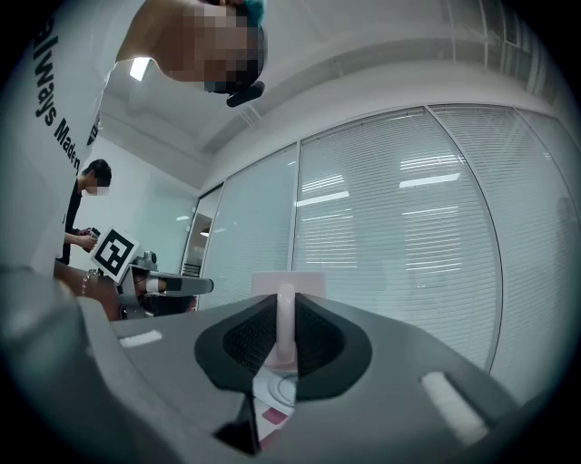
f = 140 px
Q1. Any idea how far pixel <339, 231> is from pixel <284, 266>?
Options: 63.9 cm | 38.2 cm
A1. 38.2 cm

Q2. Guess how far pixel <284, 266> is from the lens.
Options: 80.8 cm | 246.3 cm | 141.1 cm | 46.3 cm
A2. 80.8 cm

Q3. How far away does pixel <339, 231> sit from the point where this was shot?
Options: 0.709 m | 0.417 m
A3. 0.709 m

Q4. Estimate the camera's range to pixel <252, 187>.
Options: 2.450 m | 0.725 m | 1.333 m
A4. 1.333 m

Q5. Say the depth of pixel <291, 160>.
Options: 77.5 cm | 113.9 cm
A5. 113.9 cm

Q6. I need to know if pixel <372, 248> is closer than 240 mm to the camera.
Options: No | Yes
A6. No

